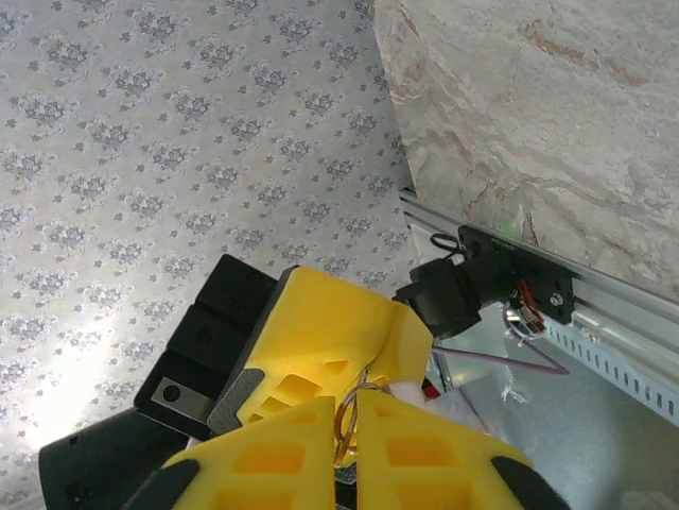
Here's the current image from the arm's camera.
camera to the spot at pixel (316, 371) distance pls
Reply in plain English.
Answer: The camera sees the spot at pixel (316, 371) at a depth of 10.6 cm.
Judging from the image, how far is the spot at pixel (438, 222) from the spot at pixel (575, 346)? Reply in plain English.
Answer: The direct distance between the spot at pixel (438, 222) and the spot at pixel (575, 346) works out to 28.5 cm.
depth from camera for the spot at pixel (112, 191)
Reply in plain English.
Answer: The estimated depth of the spot at pixel (112, 191) from the camera is 65.0 cm.
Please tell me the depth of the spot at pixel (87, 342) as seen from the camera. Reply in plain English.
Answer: From the viewpoint of this photo, the spot at pixel (87, 342) is 71.2 cm away.
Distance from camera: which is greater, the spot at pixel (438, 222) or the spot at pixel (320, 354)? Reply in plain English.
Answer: Of the spot at pixel (438, 222) and the spot at pixel (320, 354), the more remote from the camera is the spot at pixel (438, 222).
